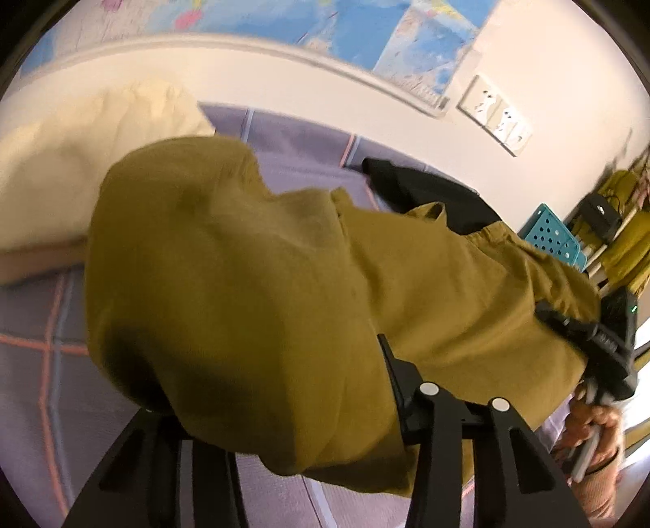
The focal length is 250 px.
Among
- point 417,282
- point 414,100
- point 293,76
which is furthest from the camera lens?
point 414,100

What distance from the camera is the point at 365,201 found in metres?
0.309

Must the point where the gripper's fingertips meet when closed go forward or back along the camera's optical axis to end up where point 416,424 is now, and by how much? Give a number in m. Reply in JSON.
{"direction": "back", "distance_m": 0.069}

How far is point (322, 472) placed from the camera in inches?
2.43

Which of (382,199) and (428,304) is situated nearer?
(428,304)

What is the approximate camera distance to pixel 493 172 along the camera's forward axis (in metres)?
0.465

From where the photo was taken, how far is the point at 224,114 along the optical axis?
0.278 m

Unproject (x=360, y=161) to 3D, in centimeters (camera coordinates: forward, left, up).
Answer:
(38.4, -6.0, 18.9)

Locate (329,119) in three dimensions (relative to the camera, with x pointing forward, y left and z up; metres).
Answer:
(0.333, -0.008, 0.240)

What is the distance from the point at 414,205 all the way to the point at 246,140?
0.828 ft

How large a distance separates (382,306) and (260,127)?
12.09 inches

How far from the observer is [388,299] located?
15.7 centimetres

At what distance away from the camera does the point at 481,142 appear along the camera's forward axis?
0.398m

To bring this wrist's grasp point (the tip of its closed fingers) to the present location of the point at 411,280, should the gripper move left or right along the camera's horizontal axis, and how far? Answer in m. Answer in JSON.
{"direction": "right", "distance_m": 0.065}

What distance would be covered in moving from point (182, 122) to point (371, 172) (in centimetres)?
25.5

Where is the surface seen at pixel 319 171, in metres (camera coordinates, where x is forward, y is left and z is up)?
(0.316, 0.007, 0.138)

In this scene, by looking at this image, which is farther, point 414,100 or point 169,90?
point 414,100

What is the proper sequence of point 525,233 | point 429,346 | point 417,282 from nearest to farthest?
point 429,346, point 417,282, point 525,233

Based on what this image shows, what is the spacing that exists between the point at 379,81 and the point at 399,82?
35mm

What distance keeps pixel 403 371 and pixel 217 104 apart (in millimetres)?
380

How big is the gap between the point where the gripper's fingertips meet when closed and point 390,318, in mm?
47

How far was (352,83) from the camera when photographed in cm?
28.8

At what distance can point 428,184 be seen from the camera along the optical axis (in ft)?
1.072

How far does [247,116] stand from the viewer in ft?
0.956

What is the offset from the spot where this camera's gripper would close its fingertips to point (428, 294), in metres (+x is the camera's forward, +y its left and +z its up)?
(0.041, -0.077, 0.019)

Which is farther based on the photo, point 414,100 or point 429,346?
point 414,100

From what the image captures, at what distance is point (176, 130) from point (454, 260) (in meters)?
0.273
